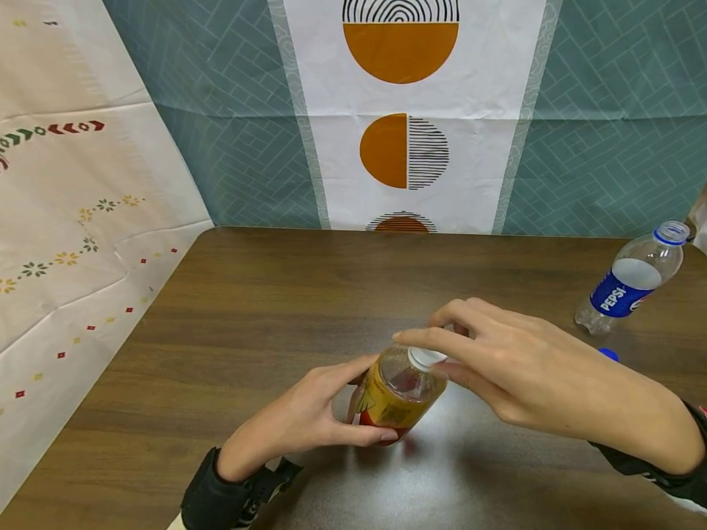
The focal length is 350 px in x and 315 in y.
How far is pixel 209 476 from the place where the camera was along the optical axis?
1.055ft

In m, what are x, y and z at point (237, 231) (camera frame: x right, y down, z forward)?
(-0.243, -0.079, 0.776)

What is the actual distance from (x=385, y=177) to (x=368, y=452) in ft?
1.585

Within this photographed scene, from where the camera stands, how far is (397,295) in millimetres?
610

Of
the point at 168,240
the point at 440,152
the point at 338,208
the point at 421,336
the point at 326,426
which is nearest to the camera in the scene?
the point at 421,336

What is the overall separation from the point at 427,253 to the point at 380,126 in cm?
27.0

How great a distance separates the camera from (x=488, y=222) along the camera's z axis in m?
0.655

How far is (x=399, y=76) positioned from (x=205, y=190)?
478 mm

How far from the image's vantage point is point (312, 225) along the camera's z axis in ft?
2.460

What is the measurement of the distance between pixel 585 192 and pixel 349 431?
576mm

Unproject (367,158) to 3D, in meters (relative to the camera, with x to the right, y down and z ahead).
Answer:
(0.024, -0.207, 0.610)

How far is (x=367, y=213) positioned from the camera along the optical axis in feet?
2.290

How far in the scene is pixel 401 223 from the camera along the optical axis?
0.703 m

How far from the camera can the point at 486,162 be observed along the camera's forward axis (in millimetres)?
569

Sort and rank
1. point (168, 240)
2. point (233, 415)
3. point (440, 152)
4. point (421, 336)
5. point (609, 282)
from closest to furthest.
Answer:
1. point (421, 336)
2. point (609, 282)
3. point (233, 415)
4. point (440, 152)
5. point (168, 240)

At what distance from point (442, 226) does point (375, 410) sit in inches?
18.42

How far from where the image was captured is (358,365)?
0.342 m

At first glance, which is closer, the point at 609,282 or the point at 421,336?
the point at 421,336

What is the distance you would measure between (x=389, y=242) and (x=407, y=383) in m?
0.453

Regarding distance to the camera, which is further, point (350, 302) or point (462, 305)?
point (350, 302)

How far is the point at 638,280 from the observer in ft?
1.288

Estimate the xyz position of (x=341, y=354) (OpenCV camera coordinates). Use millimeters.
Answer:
(-18, 155, 549)

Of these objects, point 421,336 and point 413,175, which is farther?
point 413,175
